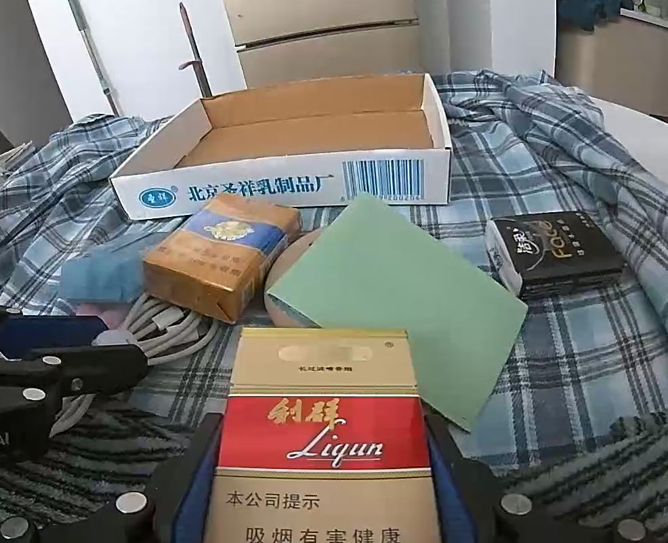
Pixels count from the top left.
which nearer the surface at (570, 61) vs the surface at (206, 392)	The surface at (206, 392)
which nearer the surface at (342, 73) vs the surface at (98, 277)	The surface at (98, 277)
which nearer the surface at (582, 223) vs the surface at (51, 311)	The surface at (582, 223)
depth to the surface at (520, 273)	179mm
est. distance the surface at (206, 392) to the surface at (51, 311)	152mm
